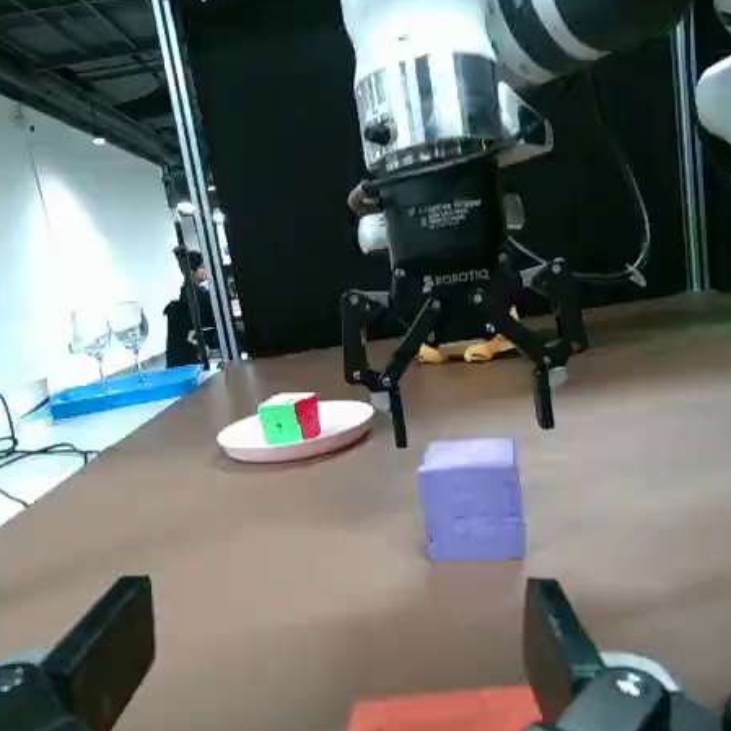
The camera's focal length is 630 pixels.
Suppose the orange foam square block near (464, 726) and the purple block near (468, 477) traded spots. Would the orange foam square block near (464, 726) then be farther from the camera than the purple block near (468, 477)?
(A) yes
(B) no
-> (A) yes
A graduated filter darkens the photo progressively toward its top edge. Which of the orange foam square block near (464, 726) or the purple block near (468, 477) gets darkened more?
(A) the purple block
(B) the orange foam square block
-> (A) the purple block
